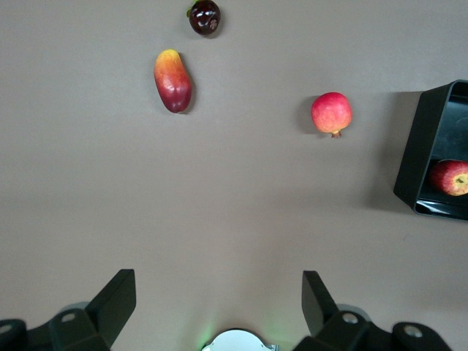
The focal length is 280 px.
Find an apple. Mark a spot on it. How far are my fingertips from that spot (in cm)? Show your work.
Where the fingertips would meet: at (218, 285), depth ~ 16.4 cm
Apple: at (447, 175), depth ~ 54.0 cm
Forward = object depth - fingertip depth = 54.0 - 16.4 = 37.6 cm
Right of the fingertips ~ 41.7 cm
Down from the fingertips ~ -6.9 cm
Total distance = sqrt(forward**2 + right**2 + down**2) = sqrt(37.6**2 + 41.7**2 + (-6.9)**2) = 56.6 cm
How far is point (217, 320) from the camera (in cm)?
72.5
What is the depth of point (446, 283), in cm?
65.7
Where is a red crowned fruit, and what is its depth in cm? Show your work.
Position in the image: (330, 111)
Opposite edges: (318, 130), (344, 95)
Apparent size = sqrt((344 - 318)**2 + (130 - 95)**2) = 44 px
Physical size ~ 7.7 cm
Distance = focal length * physical size / apparent size = 280 * 7.7 / 44 = 49.0 cm
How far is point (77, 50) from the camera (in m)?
0.60
